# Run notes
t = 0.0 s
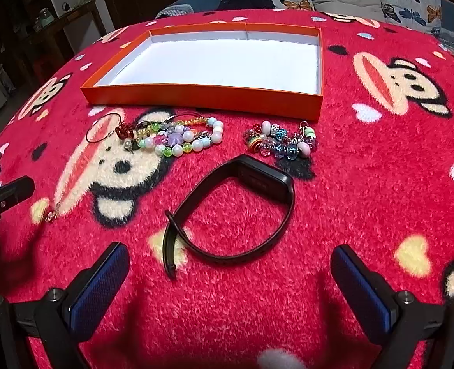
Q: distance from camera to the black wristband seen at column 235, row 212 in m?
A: I'd estimate 0.16 m.
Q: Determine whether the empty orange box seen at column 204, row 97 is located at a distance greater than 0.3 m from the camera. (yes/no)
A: no
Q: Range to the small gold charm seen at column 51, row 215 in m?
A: Depth: 0.18 m.
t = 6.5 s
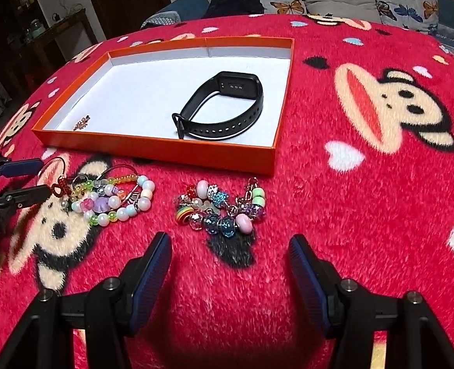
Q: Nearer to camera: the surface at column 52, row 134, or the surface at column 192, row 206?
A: That's the surface at column 192, row 206.
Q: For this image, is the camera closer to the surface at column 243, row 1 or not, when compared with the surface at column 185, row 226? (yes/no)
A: no
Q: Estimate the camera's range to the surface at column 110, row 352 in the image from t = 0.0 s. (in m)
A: 0.11 m.
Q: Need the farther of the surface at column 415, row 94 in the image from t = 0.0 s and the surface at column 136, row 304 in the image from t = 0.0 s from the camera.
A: The surface at column 415, row 94 in the image from t = 0.0 s, by depth.
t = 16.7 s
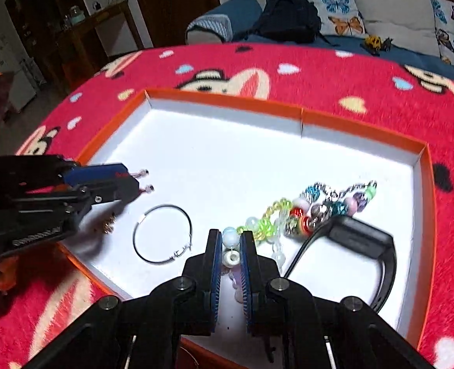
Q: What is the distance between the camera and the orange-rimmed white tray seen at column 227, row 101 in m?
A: About 0.22 m.
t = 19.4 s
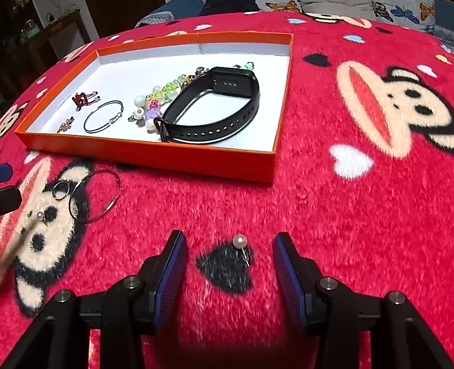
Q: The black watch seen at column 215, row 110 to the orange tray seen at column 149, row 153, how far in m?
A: It comes to 0.07 m.
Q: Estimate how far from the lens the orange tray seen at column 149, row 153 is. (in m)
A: Close to 0.15 m.
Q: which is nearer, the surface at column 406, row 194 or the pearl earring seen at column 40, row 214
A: It's the surface at column 406, row 194.
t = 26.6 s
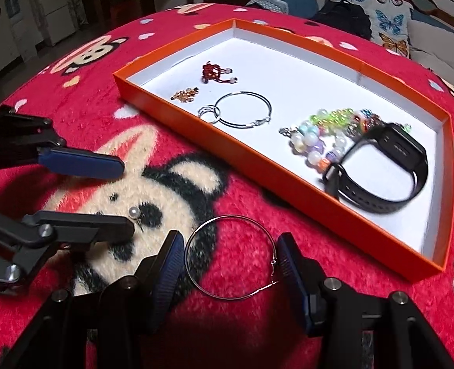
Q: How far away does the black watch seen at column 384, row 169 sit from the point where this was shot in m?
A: The depth is 0.16 m.
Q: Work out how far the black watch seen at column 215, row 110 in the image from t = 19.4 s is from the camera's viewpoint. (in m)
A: Close to 0.20 m.
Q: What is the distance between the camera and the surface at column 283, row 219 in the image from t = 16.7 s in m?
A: That's 0.16 m.
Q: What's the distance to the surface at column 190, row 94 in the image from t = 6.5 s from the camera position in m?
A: Somewhere near 0.24 m.
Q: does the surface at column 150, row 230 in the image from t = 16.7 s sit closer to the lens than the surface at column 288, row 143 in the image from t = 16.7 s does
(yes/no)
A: yes
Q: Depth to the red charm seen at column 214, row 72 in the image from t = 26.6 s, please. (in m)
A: The depth is 0.22 m.
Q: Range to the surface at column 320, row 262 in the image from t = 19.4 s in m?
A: Maybe 0.11 m.
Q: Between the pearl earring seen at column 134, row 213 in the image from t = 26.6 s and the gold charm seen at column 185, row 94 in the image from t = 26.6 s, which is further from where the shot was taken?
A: I think the gold charm.
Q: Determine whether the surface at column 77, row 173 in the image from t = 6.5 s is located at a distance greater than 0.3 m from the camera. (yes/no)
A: no
